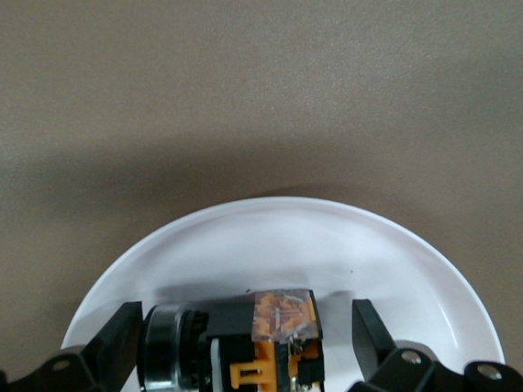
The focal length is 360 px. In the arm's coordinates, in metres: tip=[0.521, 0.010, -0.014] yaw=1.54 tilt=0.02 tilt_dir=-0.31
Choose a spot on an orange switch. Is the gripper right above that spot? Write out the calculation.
Orange switch: at (270, 338)
Spot straight below the gripper: (247, 307)
Offset right in the picture ≈ 0.011 m
Offset up in the picture ≈ 0.009 m (measured parallel to the ground, though from here the point appears below the landing spot)
Picture right, in the arm's axes = (cos(yaw), sin(yaw)) = (cos(1.54), sin(1.54)) = (0.031, 1.000)
Picture up, in the arm's axes = (-sin(yaw), cos(yaw)) = (-1.000, 0.031)
Move = offset right × picture right + offset up × picture up = 0.011 × (0.031, 1.000) + 0.009 × (-1.000, 0.031) = (-0.009, 0.011) m
Target = tip + move = (0.521, 0.010) + (-0.009, 0.011) = (0.512, 0.021) m
Distance to move = √((-0.009)² + 0.011²) = 0.014 m
Lined up (within 0.02 m)? 0.014 < 0.02, so yes
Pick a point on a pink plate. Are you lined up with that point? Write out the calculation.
Pink plate: at (296, 236)
Spot straight below the gripper: (247, 307)
Offset right in the picture ≈ 0.022 m
Offset up in the picture ≈ 0.038 m
Picture right, in the arm's axes = (cos(yaw), sin(yaw)) = (cos(1.54), sin(1.54)) = (0.031, 1.000)
Picture up, in the arm's axes = (-sin(yaw), cos(yaw)) = (-1.000, 0.031)
Move = offset right × picture right + offset up × picture up = 0.022 × (0.031, 1.000) + 0.038 × (-1.000, 0.031) = (-0.037, 0.023) m
Target = tip + move = (0.521, 0.010) + (-0.037, 0.023) = (0.484, 0.033) m
Distance to move = √((-0.037)² + 0.023²) = 0.044 m
Lined up (within 0.02 m)? 0.044 ≥ 0.02, so no
